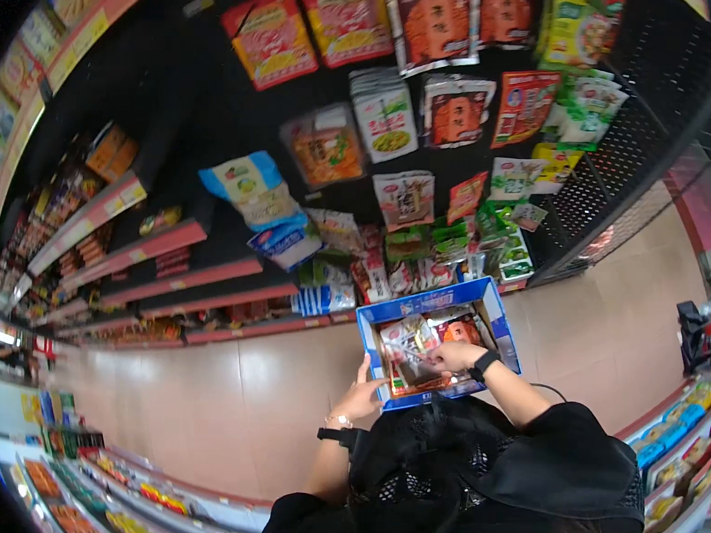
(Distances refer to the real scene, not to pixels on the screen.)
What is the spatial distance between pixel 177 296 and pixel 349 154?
987 mm

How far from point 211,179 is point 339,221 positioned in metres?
0.309

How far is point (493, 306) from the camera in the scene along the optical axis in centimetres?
57.7

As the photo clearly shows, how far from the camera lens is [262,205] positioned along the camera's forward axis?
1.717ft

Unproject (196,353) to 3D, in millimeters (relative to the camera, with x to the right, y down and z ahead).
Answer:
(-946, 502, 1428)

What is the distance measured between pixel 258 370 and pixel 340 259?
28.14 inches

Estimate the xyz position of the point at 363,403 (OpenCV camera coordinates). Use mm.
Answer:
(12, 249, 474)

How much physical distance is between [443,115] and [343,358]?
1.043m

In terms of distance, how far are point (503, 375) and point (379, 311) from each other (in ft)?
1.072

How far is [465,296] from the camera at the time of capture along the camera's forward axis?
62.4 cm

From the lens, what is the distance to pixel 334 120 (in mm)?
456

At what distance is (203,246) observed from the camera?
0.680 metres

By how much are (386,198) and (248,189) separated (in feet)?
1.100

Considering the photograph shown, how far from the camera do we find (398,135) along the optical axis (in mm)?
507

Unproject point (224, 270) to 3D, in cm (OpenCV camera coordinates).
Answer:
(-34.8, 1.0, 69.6)

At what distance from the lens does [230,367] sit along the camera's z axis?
1.385 meters

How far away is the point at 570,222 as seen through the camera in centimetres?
76.4

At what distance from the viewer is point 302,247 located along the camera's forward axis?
816mm
